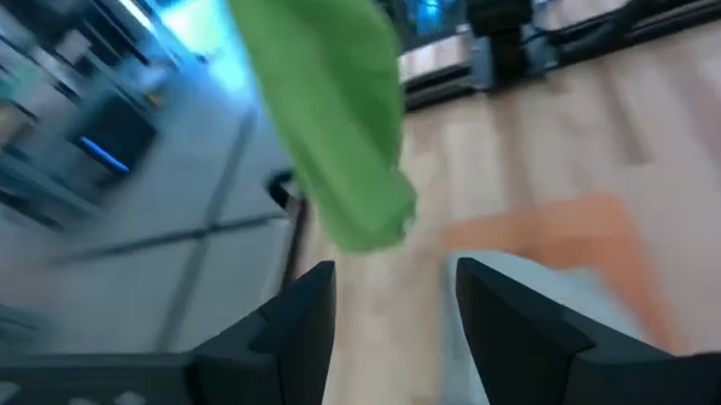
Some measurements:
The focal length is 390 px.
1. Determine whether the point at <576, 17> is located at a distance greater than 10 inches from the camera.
Yes.
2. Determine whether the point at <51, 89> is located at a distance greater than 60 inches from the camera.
Yes.
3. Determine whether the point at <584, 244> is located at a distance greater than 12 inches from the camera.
Yes.
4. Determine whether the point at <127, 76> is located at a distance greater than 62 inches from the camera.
Yes.
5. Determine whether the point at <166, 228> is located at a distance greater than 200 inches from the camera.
No.
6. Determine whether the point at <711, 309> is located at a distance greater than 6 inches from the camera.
Yes.
